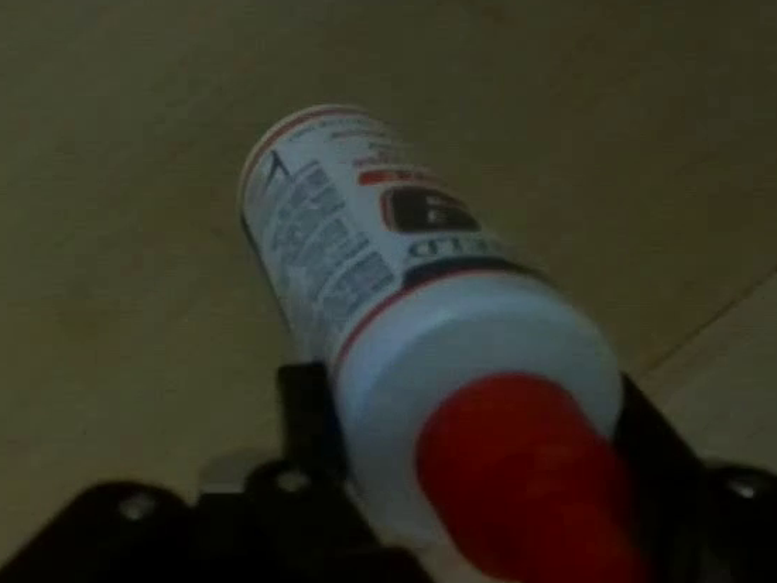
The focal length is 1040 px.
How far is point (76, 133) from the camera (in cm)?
24.4
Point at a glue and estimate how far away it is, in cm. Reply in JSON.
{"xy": [469, 362], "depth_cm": 14.9}
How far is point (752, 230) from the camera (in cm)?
33.4
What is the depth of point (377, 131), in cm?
20.9
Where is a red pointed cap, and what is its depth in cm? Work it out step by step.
Pixel: (520, 470)
Opposite edges: (495, 576), (626, 471)
Size in the image = sqrt((626 - 495)^2 + (576 - 471)^2) = 168 px
True size ≈ 2.3 cm
Depth = focal length * true size / size in the image = 1040 * 2.3 / 168 = 14.2 cm
